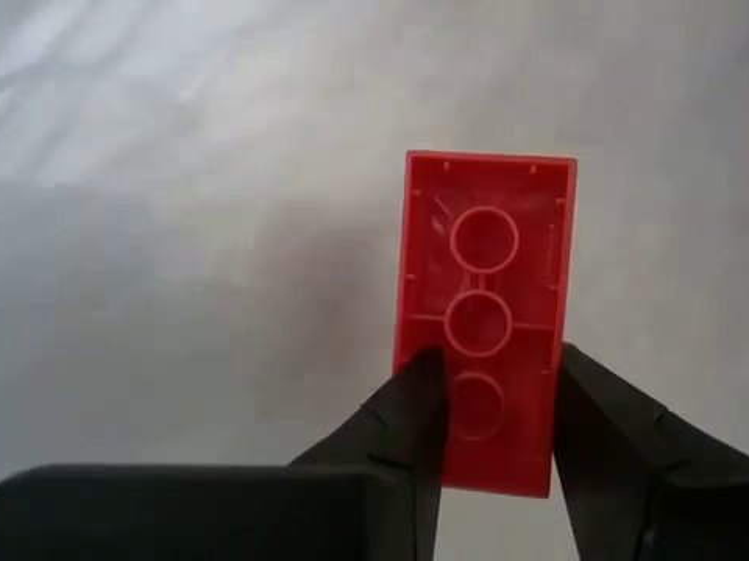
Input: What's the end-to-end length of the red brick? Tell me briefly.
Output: I'd say 6.4 cm.
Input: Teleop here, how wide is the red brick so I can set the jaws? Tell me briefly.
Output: My estimate is 3.2 cm.
